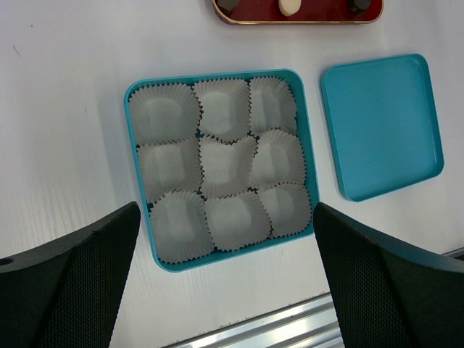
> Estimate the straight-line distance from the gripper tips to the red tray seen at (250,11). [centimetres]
Around 28.7 cm to the red tray seen at (250,11).
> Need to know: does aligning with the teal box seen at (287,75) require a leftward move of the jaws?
no
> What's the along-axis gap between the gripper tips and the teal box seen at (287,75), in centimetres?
19.9 cm more.
